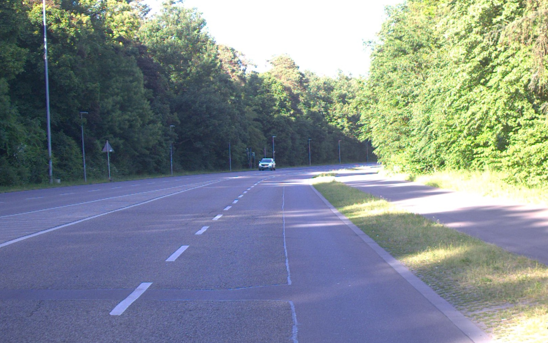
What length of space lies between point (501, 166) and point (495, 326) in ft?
139

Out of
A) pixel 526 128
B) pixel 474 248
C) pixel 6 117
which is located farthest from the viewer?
pixel 6 117

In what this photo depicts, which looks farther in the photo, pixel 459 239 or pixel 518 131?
pixel 518 131

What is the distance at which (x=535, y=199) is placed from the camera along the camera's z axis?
36111 mm

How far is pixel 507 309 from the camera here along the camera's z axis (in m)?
12.1

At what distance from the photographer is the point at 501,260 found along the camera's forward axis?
17.0 meters

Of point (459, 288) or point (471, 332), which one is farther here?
point (459, 288)

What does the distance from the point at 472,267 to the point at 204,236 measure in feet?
25.9

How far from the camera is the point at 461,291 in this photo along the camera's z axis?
44.7ft

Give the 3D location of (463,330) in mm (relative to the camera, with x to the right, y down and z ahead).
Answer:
(1751, 1461, 10796)

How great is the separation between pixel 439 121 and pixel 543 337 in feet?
175

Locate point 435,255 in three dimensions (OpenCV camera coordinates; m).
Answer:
(2.54, 1.30, 18.32)

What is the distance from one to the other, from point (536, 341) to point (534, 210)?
2134 cm

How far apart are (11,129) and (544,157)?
4108 centimetres

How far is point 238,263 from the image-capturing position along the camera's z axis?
17.2 m

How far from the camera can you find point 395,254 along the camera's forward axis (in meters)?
19.0

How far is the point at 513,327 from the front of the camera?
10864 mm

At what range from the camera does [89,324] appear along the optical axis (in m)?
10.9

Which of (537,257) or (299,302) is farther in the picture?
(537,257)

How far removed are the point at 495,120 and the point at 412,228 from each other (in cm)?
2051

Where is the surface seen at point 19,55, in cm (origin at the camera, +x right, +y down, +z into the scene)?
(-1311, -592, 6062)

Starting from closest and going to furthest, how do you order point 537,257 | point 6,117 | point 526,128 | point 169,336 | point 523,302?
point 169,336 < point 523,302 < point 537,257 < point 526,128 < point 6,117

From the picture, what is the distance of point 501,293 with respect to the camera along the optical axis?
13.2 meters
